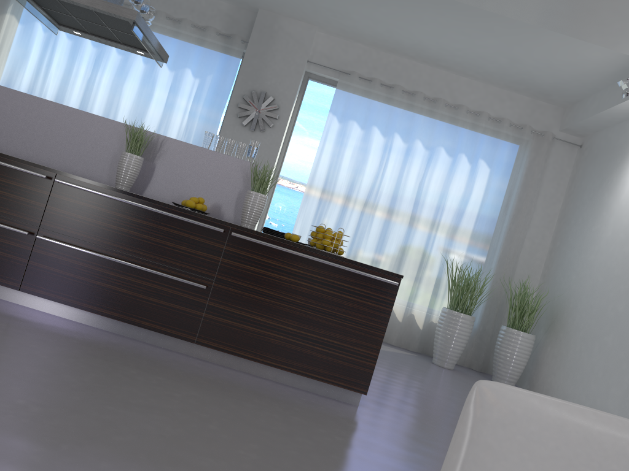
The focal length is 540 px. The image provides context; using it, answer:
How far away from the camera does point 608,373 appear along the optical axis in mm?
4931

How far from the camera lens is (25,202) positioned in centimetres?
328

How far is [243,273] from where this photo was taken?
330 cm

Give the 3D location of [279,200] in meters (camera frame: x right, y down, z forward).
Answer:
(-0.44, -0.45, 6.94)

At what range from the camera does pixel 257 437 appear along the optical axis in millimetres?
2338

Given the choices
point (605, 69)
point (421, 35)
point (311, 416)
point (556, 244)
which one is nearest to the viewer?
point (311, 416)

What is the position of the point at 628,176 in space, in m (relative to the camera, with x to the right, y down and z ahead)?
(3.22, -0.60, 5.59)

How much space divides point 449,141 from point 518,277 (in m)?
1.92

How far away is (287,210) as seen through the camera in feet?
22.8

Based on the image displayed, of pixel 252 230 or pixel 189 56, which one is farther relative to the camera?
pixel 189 56

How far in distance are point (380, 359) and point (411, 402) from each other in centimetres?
151

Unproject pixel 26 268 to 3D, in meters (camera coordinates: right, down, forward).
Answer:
(-1.74, 0.20, 3.28)

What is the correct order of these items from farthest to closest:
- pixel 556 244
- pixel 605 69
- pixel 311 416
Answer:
1. pixel 556 244
2. pixel 605 69
3. pixel 311 416

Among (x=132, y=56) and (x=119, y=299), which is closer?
(x=119, y=299)

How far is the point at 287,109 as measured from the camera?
21.9 feet

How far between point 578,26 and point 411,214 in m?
2.89

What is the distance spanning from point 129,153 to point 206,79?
349cm

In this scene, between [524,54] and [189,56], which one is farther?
[189,56]

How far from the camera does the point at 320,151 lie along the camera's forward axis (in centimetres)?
678

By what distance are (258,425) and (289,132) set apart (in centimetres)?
495

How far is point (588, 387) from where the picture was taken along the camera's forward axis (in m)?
5.16

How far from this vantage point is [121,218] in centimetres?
329

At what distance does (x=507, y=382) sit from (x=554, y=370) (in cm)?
53
